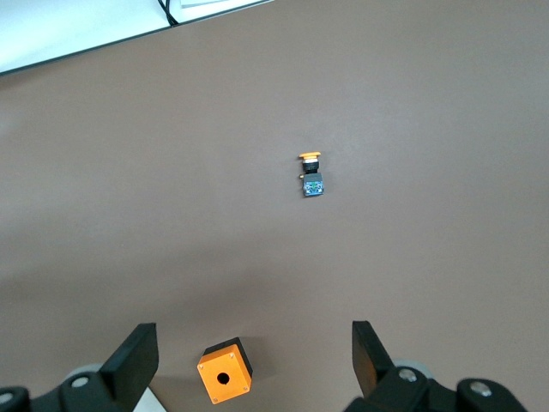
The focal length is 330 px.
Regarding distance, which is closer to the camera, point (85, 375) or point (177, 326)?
point (85, 375)

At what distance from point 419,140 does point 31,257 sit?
30.82 inches

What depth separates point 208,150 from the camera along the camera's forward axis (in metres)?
0.627

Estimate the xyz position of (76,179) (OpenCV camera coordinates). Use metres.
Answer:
(-0.387, -0.053, 0.638)

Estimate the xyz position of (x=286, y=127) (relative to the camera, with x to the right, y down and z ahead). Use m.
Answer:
(0.018, -0.149, 0.619)

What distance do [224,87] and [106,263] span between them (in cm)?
40.8

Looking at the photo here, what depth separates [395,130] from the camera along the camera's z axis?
2.010 ft

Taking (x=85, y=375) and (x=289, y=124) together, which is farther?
(x=289, y=124)

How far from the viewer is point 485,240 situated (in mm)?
618

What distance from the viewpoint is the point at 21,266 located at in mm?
650

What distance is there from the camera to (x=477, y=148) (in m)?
0.609

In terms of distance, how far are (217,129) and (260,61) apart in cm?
14.8

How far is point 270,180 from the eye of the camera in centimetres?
62.6

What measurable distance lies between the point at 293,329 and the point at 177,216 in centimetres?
31.0

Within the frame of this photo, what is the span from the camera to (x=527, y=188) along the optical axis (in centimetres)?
61.0

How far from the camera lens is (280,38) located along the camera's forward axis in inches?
24.04

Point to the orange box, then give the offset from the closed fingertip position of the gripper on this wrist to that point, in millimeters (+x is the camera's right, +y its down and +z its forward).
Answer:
[226,371], offset (-78, 230, 419)
